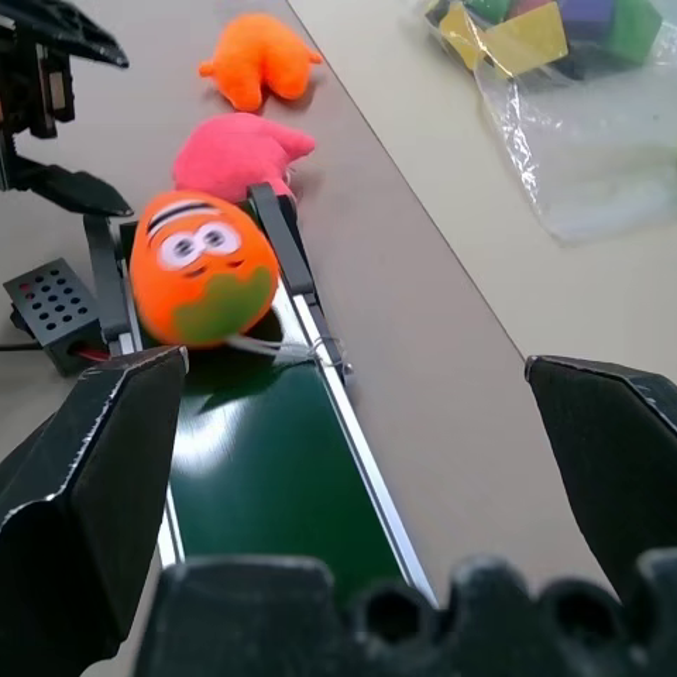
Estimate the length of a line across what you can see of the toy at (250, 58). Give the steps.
Real span ≈ 8.7 cm
Endpoints: (222, 33), (296, 98)
Span in the image = √((296 - 222)² + (98 - 33)²) = 98 px
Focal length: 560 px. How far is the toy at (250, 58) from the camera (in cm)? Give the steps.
Distance = focal length × real span / span in the image = 560 × 8.7 / 98 = 49.7 cm
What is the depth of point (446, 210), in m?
0.427
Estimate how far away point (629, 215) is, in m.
0.428
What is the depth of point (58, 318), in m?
0.320
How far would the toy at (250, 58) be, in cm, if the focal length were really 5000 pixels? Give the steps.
Distance = focal length × real span / span in the image = 5000 × 8.7 / 98 = 443.9 cm
